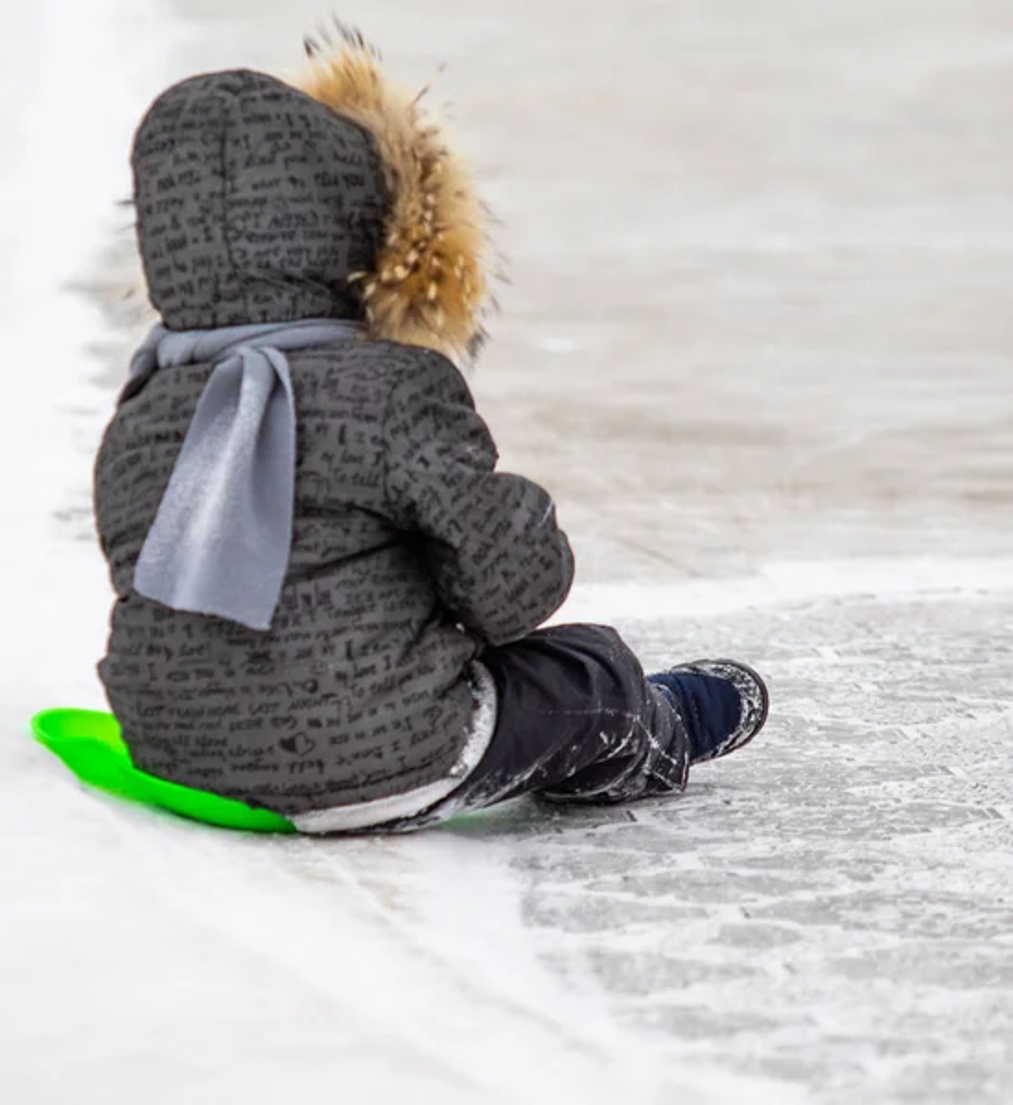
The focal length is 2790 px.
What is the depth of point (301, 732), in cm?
207.3
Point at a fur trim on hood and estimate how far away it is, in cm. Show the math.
Location: (419, 209)
Edge pixels: (337, 24), (463, 360)
Apparent size = √((463 − 337)² + (360 − 24)²) = 359 px
Actual size ≈ 27.6 cm
Depth = focal length × actual size ÷ apparent size = 2790 × 27.6 ÷ 359 = 214.5 cm
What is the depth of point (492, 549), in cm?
208.6
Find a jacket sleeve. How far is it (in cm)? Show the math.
Location: (470, 511)
Edge pixels: (407, 374), (529, 632)
Apparent size = √((529 − 407)² + (632 − 374)²) = 285 px
Actual size ≈ 21.3 cm
Depth = focal length × actual size ÷ apparent size = 2790 × 21.3 ÷ 285 = 208.5 cm
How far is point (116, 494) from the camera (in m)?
2.144
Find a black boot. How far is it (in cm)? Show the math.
Location: (717, 704)
Edge pixels: (669, 669), (754, 735)
Apparent size = √((754 − 669)² + (735 − 669)²) = 108 px
Actual size ≈ 9.2 cm
Depth = focal length × actual size ÷ apparent size = 2790 × 9.2 ÷ 108 = 237.7 cm
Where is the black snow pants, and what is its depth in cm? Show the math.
Location: (573, 728)
Edge pixels: (389, 827), (665, 698)
Apparent size = √((665 − 389)² + (827 − 698)²) = 305 px
Actual size ≈ 24.2 cm
Depth = focal length × actual size ÷ apparent size = 2790 × 24.2 ÷ 305 = 221.4 cm
